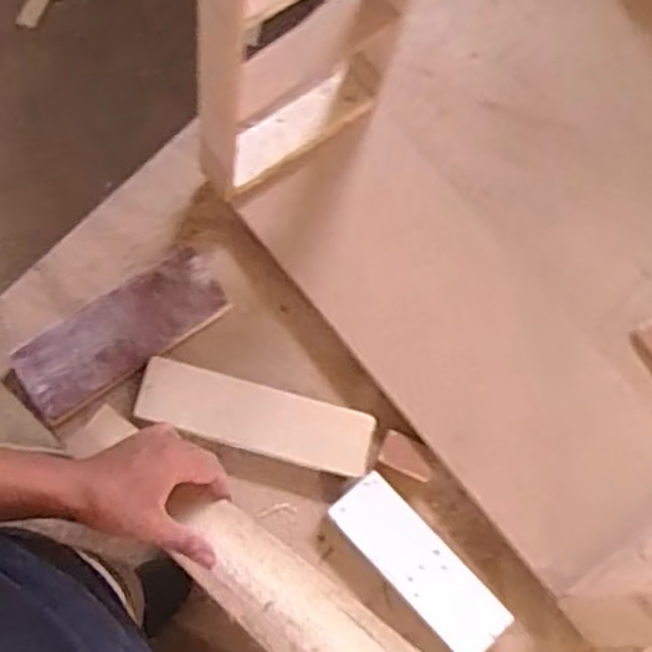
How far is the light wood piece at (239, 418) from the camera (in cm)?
76.9
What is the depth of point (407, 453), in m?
0.761
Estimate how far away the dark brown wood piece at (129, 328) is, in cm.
79.9
